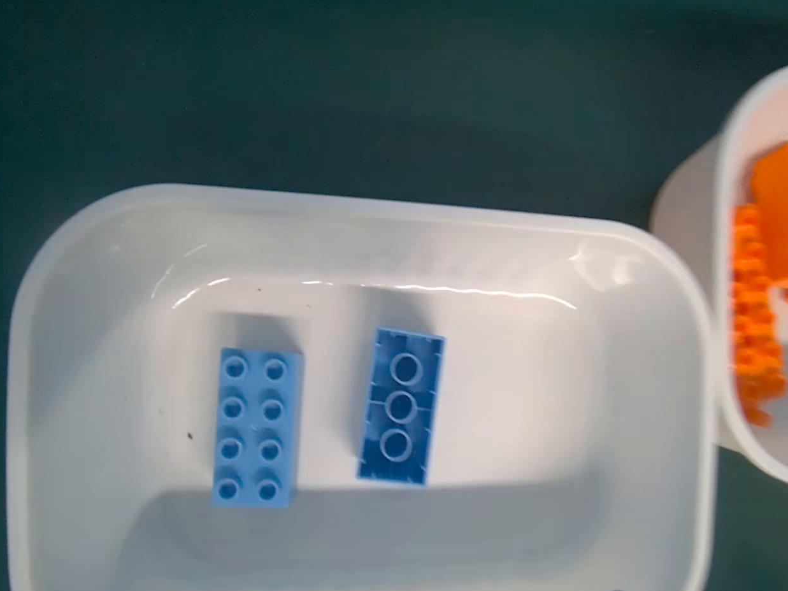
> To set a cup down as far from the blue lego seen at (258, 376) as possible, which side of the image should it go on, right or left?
right
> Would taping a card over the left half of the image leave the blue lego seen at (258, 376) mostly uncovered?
no
